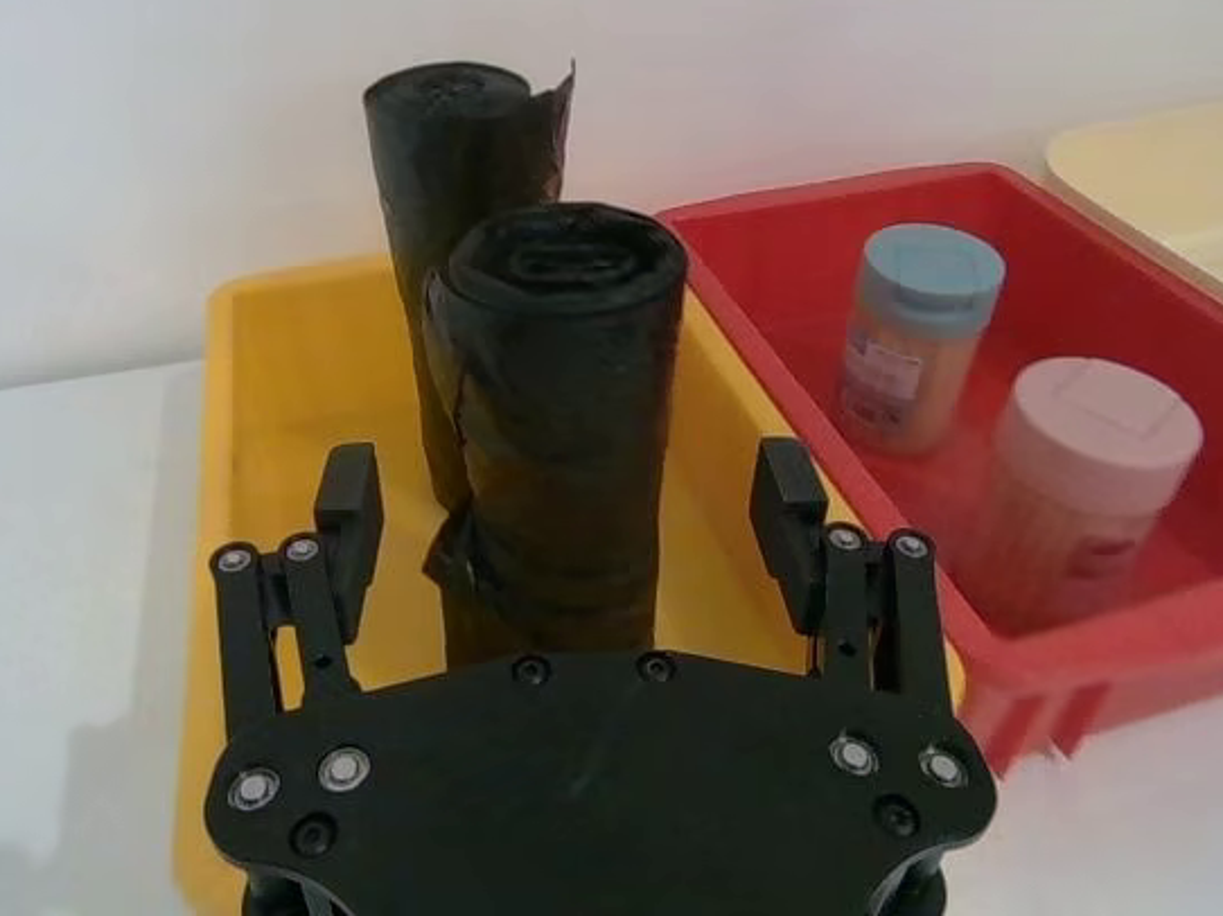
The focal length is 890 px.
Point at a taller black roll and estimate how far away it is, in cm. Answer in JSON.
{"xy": [553, 307], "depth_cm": 17.5}
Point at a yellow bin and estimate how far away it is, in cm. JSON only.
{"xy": [310, 362], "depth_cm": 40.1}
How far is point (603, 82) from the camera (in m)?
0.437
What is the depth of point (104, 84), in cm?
38.8
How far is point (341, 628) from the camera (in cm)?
14.7
